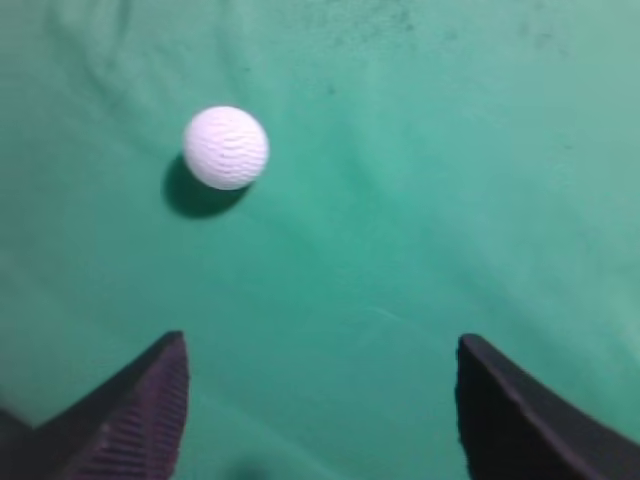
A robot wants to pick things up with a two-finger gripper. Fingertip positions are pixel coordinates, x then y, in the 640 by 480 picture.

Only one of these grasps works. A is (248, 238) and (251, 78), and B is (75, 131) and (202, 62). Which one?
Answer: A

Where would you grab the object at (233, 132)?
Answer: [[195, 204], [278, 112]]

